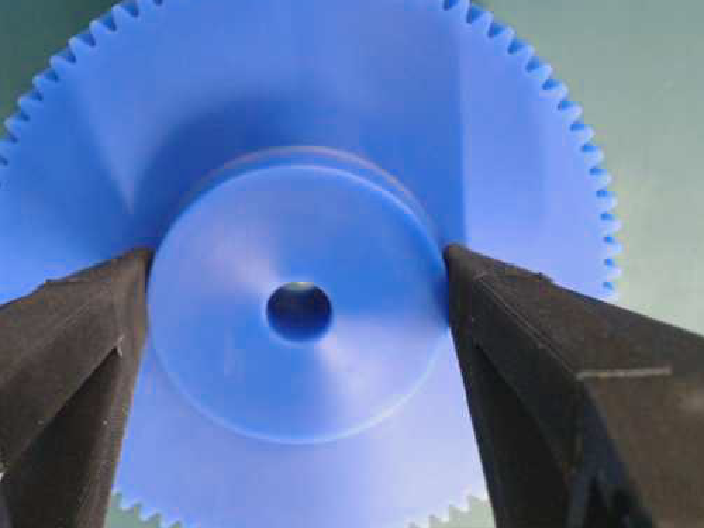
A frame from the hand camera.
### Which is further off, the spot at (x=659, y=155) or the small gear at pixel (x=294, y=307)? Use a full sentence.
Looking at the spot at (x=659, y=155) and the small gear at pixel (x=294, y=307), the one further back is the spot at (x=659, y=155).

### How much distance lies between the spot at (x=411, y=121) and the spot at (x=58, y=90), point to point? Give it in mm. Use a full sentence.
The straight-line distance between the spot at (x=411, y=121) and the spot at (x=58, y=90) is 66 millimeters.

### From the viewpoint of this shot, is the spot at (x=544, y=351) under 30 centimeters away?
Yes.

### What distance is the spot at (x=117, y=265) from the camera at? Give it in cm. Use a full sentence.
The spot at (x=117, y=265) has a depth from the camera of 15.2 centimeters.

